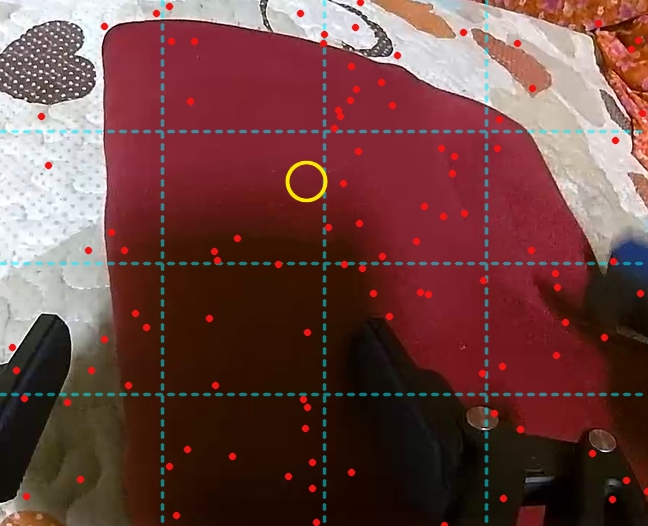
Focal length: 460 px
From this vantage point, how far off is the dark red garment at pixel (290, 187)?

Roughly 13.0 centimetres.

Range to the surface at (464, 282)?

About 14.1 centimetres from the camera.

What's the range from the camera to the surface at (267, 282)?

Maybe 11.5 centimetres.

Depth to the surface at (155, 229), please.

It's 11.2 centimetres away.

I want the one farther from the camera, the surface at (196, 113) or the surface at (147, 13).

The surface at (147, 13) is more distant.

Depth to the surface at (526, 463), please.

Approximately 7.7 centimetres.

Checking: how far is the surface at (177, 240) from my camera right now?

Approximately 11.2 centimetres.

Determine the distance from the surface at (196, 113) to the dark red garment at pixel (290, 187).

Straight line: 3.8 centimetres.

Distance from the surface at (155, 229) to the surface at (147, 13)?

Looks like 21.5 centimetres.

